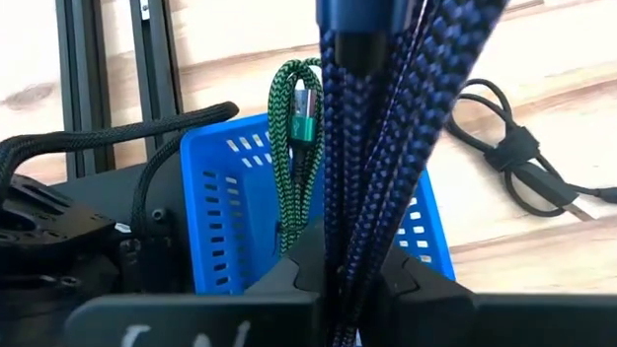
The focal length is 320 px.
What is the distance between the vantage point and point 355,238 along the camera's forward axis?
2.53 inches

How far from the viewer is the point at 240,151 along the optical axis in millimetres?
191

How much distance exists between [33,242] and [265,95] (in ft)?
0.55

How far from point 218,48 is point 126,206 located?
0.13 meters

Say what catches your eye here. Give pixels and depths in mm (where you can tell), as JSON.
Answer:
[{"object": "blue basket", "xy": [229, 184], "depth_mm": 204}, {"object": "green cable", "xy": [292, 126]}, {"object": "blue-purple braided cable", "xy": [371, 115]}]

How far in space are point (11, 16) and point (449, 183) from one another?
35.9 centimetres

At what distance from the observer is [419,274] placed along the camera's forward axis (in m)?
0.07

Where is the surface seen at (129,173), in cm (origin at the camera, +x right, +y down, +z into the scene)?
(-11.4, 0.0, 20.3)

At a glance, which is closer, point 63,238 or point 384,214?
point 384,214

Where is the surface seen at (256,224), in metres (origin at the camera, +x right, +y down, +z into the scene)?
(-0.035, 0.034, 0.212)

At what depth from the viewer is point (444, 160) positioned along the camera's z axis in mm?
207

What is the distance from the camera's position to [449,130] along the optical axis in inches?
8.19

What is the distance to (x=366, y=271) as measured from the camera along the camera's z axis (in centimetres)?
6.6

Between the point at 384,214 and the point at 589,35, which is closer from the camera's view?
the point at 384,214

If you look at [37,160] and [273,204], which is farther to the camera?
[37,160]

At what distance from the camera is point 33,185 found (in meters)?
0.12

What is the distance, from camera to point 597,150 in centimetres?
19.8

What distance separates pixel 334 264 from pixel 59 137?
12.0 cm
